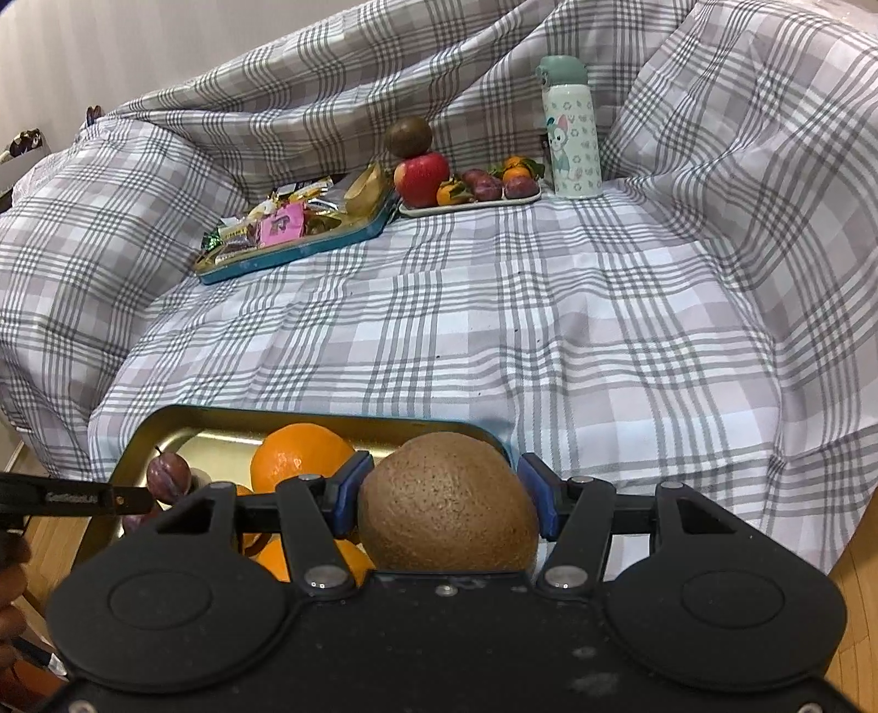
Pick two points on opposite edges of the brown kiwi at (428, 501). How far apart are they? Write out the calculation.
Physical size ≈ 4.6 cm
Edge pixels: (357, 503), (531, 500)
Apparent size = √((531 - 357)² + (503 - 500)²) = 174 px
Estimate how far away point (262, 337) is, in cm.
38.0
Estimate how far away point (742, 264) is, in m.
0.294
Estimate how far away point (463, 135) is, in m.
0.540
